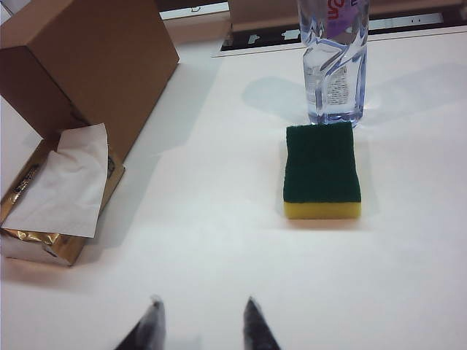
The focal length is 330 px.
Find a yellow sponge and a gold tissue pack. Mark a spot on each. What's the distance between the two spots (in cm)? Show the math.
Yellow sponge: at (322, 171), depth ≈ 32.2 cm
Gold tissue pack: at (62, 197), depth ≈ 34.2 cm
Difference in the image plane ≈ 26.3 cm
Depth difference = 34.2 − 32.2 = 2.0 cm
Straight-line distance = √(difference in the image plane² + depth difference²) = √(26.3² + 2.0²) = 26.4 cm
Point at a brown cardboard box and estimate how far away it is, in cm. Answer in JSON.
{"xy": [95, 65], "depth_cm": 38.6}
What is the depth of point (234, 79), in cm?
50.3
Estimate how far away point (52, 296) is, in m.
0.34
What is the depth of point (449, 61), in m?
0.42
